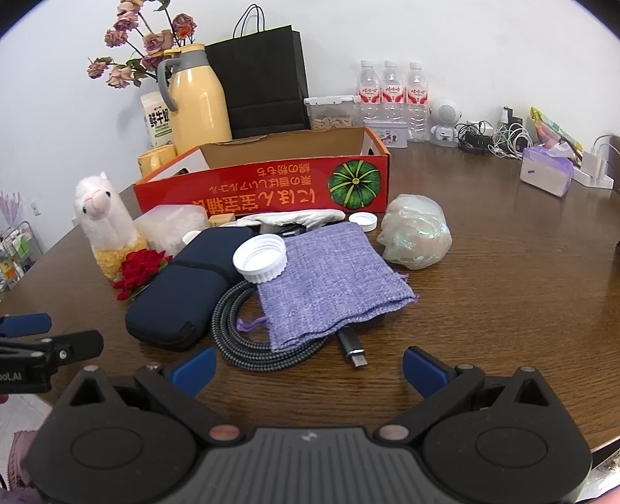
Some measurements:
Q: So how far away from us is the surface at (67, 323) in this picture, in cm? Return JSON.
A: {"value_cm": 22.4}
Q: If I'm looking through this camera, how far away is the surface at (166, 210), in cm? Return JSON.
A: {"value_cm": 29.3}
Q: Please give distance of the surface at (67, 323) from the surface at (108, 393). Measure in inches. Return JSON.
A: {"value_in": 10.3}
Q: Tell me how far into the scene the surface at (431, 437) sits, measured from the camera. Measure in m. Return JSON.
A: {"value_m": 0.052}
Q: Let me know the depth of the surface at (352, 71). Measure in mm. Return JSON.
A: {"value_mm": 614}
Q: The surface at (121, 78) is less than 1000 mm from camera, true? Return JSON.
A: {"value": true}
